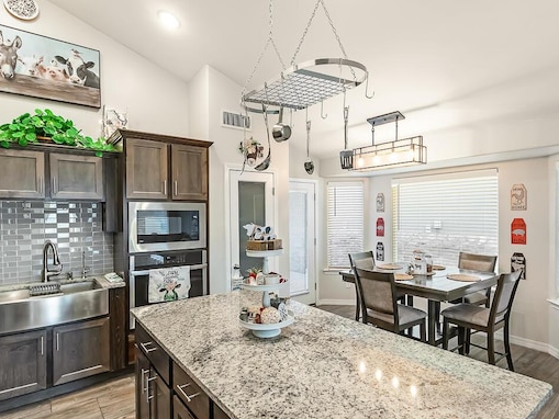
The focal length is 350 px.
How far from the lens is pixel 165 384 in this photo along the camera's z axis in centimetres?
174

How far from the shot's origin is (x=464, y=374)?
1.28 m

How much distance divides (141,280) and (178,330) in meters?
1.66

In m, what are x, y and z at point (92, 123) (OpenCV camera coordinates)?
(-1.95, -0.90, 3.77)

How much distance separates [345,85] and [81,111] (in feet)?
10.6

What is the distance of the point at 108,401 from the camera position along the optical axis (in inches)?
118

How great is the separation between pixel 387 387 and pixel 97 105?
3.83m

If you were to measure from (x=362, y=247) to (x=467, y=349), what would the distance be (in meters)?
2.33

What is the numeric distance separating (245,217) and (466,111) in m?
2.59

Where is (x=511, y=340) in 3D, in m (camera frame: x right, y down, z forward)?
(2.82, 1.60, 4.06)

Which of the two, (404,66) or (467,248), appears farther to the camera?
(467,248)

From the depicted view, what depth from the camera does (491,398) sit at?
111 cm

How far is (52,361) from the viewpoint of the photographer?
3.02 metres

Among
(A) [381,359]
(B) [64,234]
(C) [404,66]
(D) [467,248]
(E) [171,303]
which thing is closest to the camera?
(A) [381,359]

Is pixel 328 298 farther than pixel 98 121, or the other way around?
pixel 328 298

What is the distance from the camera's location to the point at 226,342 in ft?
5.50

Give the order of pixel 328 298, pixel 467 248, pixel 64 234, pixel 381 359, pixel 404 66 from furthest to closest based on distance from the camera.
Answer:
pixel 328 298 > pixel 467 248 > pixel 64 234 > pixel 404 66 > pixel 381 359

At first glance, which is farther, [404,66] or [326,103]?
[326,103]

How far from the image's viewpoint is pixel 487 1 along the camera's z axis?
213 cm

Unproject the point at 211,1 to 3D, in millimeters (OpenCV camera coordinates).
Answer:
(-550, -1699, 2898)

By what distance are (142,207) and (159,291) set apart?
0.83m

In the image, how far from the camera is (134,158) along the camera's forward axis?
11.0 feet

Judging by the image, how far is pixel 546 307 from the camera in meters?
3.76
